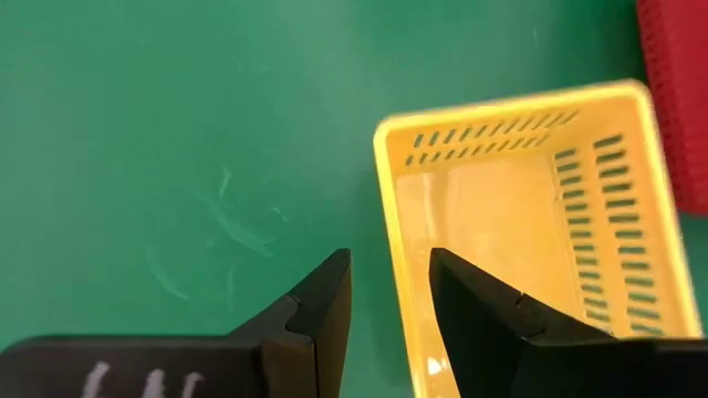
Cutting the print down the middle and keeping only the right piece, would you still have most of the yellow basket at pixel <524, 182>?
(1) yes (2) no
1
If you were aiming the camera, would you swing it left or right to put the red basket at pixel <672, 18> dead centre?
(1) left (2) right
2
